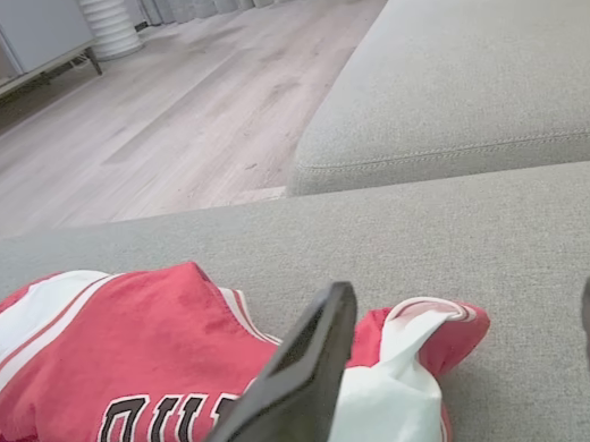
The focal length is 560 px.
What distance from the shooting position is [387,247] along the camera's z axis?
0.409 meters

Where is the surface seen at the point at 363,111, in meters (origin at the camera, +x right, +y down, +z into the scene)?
(0.088, -0.141, 0.738)

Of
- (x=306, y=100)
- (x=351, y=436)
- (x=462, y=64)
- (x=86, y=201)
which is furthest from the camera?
(x=306, y=100)

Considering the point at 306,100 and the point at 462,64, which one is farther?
the point at 306,100

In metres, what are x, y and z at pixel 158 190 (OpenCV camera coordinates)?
(-0.354, -0.078, 1.696)

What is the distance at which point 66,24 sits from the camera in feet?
10.044

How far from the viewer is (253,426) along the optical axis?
7.8cm

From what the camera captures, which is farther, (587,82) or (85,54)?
(85,54)

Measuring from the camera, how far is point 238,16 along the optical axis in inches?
149.50

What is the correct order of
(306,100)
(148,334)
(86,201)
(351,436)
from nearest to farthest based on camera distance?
(351,436)
(148,334)
(86,201)
(306,100)

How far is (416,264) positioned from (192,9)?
4.049 metres

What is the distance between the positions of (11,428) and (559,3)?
0.952m

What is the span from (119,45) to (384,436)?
3.560 metres

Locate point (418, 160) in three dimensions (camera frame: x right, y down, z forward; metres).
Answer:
(0.140, -0.071, 0.646)

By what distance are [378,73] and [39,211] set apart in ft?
4.242

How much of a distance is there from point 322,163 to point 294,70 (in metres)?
1.768

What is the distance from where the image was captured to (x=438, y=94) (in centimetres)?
70.9

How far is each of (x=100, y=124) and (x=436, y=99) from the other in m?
1.975

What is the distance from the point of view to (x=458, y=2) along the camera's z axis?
107.7 centimetres

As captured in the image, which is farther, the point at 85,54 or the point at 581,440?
the point at 85,54

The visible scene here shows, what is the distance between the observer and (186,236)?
0.546m

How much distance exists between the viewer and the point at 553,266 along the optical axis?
1.075 feet

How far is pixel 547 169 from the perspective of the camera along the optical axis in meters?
0.465
